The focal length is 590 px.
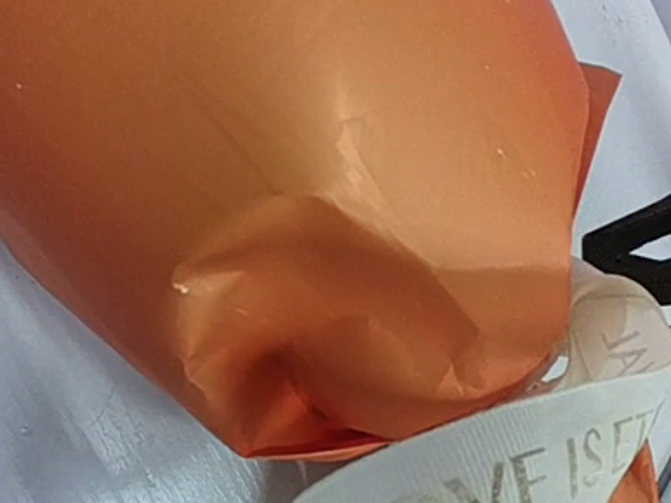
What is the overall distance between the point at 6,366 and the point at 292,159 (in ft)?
0.33

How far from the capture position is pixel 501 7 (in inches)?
3.92

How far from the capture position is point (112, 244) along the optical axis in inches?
3.45

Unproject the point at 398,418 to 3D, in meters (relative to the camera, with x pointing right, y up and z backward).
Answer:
(0.011, -0.029, -0.102)

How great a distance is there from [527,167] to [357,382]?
0.05 meters

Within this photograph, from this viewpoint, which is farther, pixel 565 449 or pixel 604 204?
pixel 604 204

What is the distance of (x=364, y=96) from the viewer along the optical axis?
0.09 meters

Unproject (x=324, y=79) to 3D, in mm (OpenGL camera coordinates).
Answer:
(-1, 25, -82)

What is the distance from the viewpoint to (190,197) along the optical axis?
83mm

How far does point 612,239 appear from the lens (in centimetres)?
20.1

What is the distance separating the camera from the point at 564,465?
0.283 feet

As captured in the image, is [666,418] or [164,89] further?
[666,418]

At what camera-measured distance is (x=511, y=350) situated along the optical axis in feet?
0.33

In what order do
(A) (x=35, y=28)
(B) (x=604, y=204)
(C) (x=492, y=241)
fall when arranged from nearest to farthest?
(A) (x=35, y=28), (C) (x=492, y=241), (B) (x=604, y=204)

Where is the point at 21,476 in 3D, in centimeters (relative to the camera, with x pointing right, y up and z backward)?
(-7.9, -5.6, -12.7)

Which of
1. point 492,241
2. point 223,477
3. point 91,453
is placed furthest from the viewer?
point 223,477

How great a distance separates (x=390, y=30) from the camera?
87 millimetres

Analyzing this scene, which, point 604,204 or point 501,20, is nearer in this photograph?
point 501,20

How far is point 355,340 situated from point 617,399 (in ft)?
0.16

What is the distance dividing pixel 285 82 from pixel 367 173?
0.02 m

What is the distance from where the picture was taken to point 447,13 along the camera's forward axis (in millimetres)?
92

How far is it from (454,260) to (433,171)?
0.01 m

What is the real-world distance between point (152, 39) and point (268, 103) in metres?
0.02
